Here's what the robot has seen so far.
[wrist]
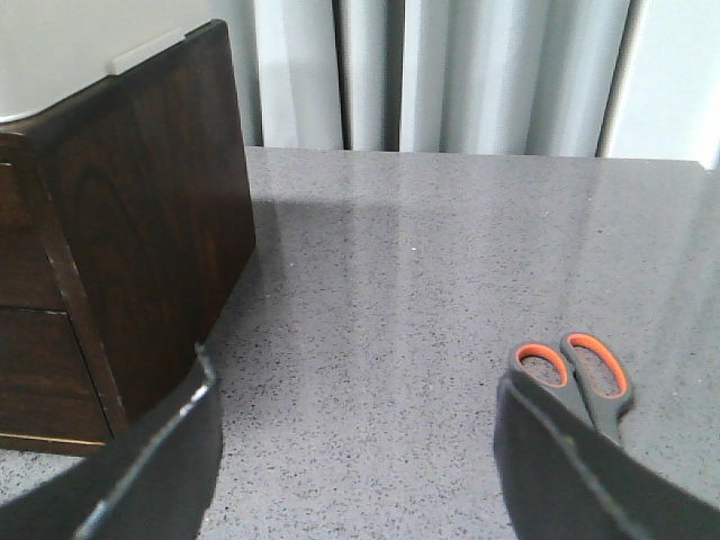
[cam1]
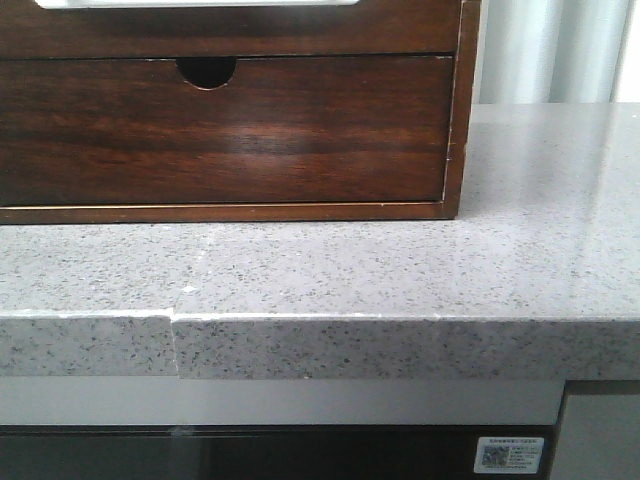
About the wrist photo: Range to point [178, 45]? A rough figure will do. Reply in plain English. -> I'd estimate 36 centimeters.
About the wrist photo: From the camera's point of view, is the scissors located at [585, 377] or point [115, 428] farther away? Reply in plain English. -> The scissors located at [585, 377] is further away.
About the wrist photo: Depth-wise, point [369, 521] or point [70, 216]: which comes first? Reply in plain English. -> Point [70, 216] is nearer the lens.
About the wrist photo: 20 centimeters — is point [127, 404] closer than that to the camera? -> no
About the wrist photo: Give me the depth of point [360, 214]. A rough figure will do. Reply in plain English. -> The camera is 60 centimeters from point [360, 214].
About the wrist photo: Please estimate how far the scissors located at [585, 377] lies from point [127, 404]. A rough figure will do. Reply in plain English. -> That's roughly 29 centimeters.
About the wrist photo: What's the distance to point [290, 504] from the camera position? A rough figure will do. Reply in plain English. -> Depth: 31 centimeters.
